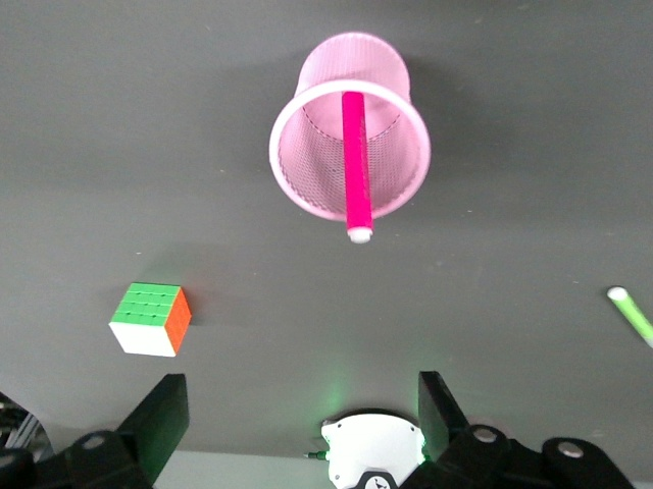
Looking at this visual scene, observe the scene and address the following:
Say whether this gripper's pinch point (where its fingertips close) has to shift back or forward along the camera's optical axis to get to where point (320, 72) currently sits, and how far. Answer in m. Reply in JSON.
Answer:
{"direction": "forward", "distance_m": 0.056}

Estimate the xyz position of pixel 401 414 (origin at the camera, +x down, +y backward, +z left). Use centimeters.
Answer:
(27.5, -65.5, -11.9)

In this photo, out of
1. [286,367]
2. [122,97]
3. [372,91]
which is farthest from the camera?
[286,367]

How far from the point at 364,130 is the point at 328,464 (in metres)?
0.79

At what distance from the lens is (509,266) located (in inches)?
15.88

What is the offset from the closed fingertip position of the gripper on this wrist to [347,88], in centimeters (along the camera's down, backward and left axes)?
(-14.1, -2.9, -1.9)

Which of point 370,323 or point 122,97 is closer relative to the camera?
point 122,97

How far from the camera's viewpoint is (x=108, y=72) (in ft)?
0.97

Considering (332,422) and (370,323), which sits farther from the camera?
(332,422)

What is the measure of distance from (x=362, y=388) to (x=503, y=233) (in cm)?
34.3

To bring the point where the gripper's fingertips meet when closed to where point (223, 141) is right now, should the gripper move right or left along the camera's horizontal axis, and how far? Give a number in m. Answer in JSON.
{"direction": "left", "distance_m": 0.078}

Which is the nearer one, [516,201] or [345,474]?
[516,201]

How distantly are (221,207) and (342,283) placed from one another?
15.5 cm

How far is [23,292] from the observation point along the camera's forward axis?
49.4cm

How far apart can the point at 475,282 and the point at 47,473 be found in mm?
397

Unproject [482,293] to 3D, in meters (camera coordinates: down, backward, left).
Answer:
(0.050, -0.436, -0.168)

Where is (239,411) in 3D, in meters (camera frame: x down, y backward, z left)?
(0.285, -0.692, 0.159)

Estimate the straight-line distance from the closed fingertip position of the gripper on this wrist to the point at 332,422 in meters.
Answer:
0.58

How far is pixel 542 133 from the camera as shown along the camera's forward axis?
305 mm

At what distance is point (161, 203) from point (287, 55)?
0.19 m

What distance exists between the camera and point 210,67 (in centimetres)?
28.7

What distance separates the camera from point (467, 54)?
269mm

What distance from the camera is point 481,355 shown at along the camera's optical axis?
1.700ft

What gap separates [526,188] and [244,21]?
0.854 feet

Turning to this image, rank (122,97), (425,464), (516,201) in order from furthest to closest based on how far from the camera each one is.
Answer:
(516,201)
(122,97)
(425,464)

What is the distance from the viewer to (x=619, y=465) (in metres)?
0.73

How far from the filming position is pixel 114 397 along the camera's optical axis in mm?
690
